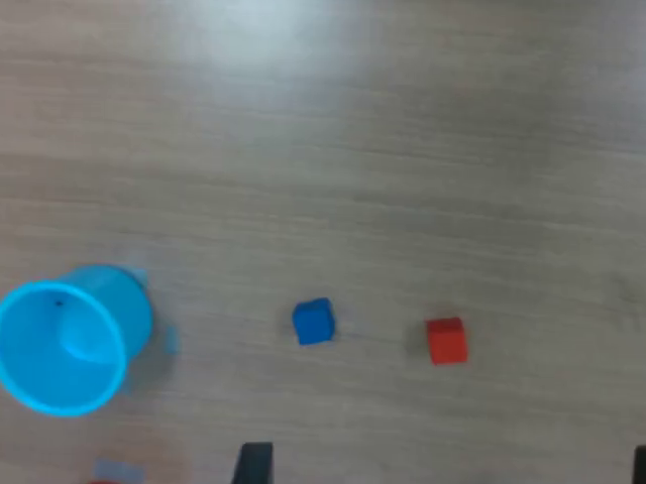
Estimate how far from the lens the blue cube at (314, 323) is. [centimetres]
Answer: Somewhere near 45.6 centimetres.
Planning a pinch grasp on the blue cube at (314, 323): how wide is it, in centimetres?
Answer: roughly 3.4 centimetres
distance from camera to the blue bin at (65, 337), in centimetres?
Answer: Roughly 49.9 centimetres from the viewpoint.
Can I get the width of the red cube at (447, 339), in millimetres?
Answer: The red cube at (447, 339): about 27 millimetres.
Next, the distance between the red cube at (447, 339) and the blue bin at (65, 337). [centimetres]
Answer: 30.1 centimetres or so.
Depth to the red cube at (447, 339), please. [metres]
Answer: 0.448 metres, roughly.
